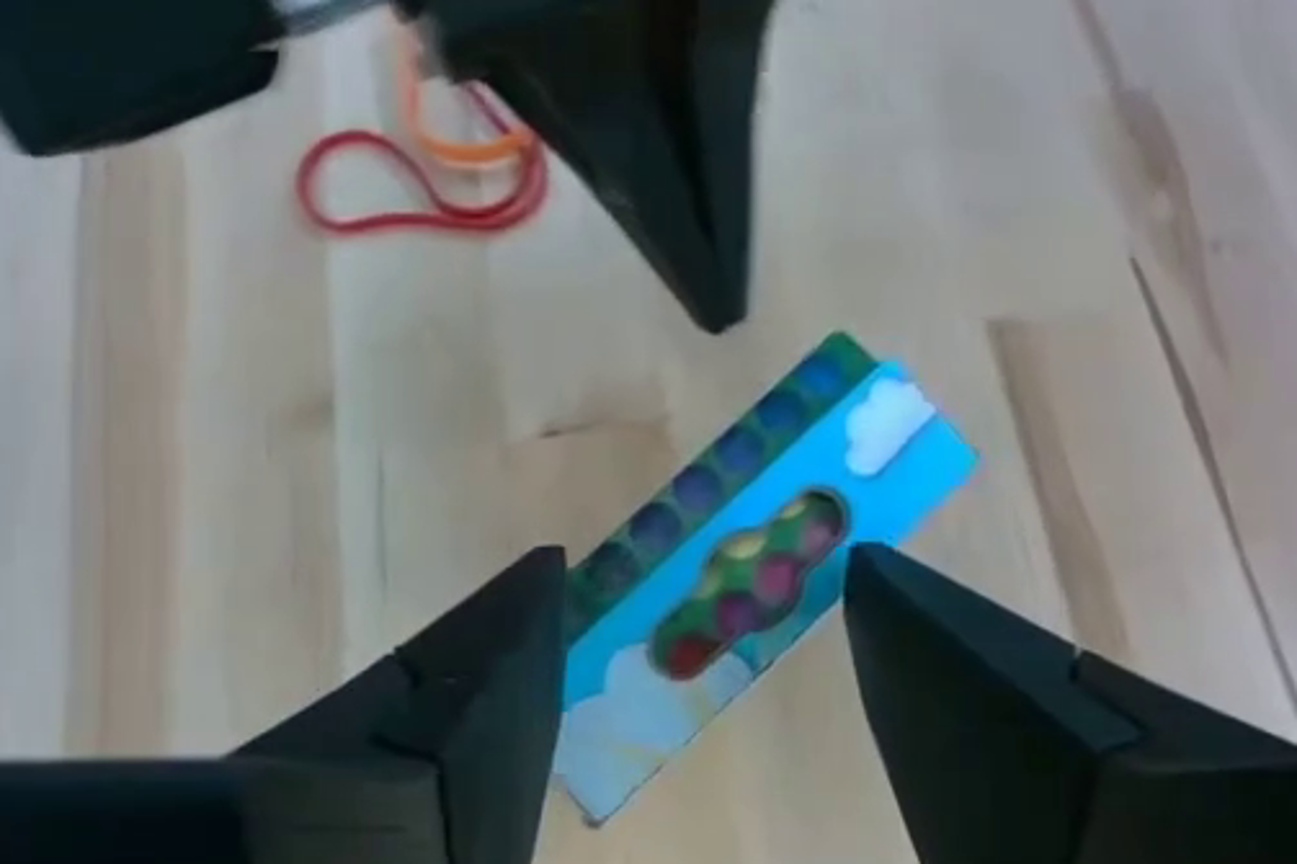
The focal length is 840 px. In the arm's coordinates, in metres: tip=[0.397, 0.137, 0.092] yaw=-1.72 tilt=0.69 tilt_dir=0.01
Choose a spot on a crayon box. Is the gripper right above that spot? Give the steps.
Crayon box: pixel (759, 571)
Where the gripper would land: (729, 604)
Offset right in the image ≈ 0.003 m
Offset up in the image ≈ 0.005 m
Image right, in the arm's axes = (cos(yaw), sin(yaw)) = (cos(-1.72), sin(-1.72)) = (-0.149, -0.989)
Image up, in the arm's axes = (-sin(yaw), cos(yaw)) = (0.989, -0.149)
Move = offset right * image right + offset up * image up = 0.003 * (-0.149, -0.989) + 0.005 * (0.989, -0.149) = (0.004, -0.004) m
New position = tip + move = (0.397, 0.137) + (0.004, -0.004) = (0.401, 0.133) m
Distance to move = sqrt(0.004^2 + (-0.004)^2) = 0.006 m
Lined up (within 0.02 m)? 0.006 < 0.02, so yes
